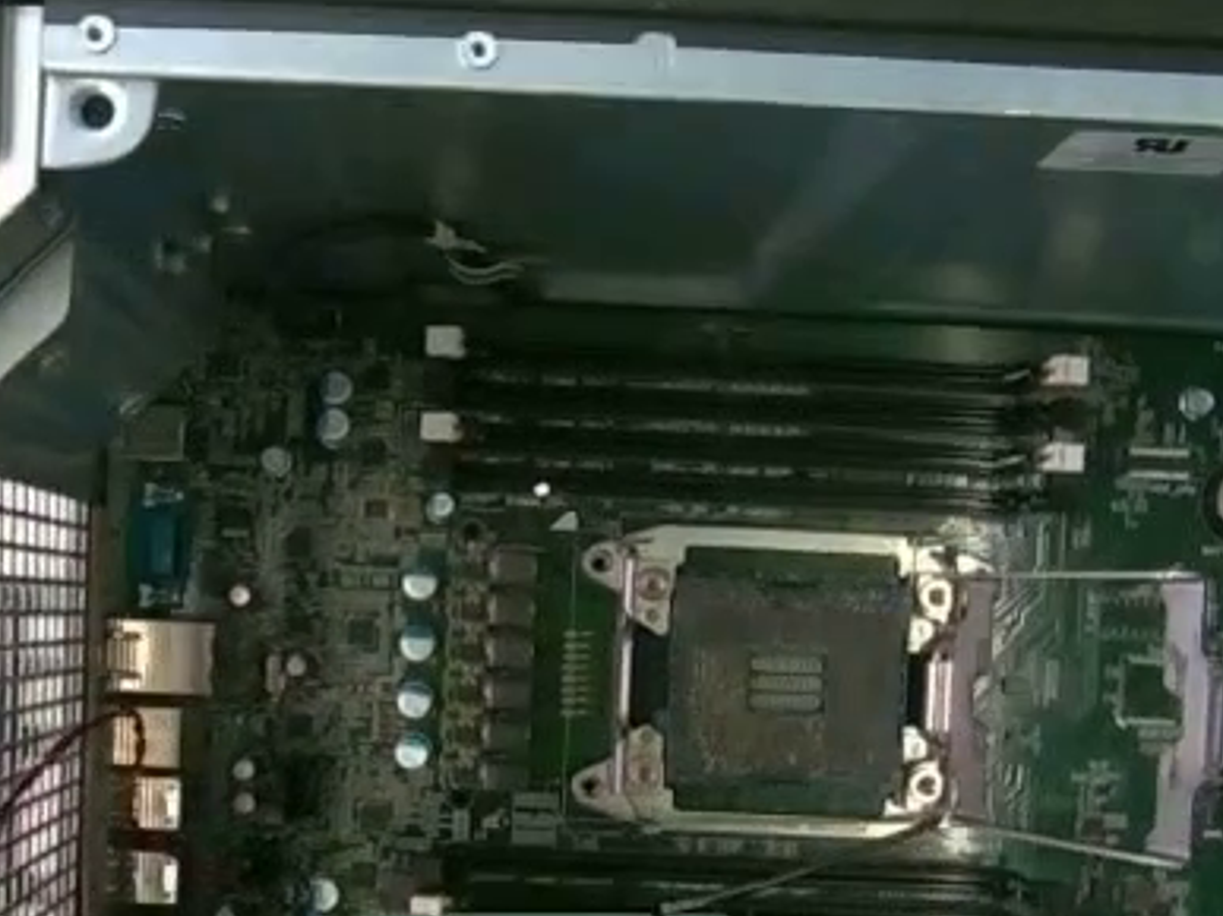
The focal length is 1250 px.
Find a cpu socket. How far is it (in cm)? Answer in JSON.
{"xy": [801, 668], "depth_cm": 31.2}
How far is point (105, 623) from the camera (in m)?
0.29
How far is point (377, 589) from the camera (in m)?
0.32
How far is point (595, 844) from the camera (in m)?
0.32
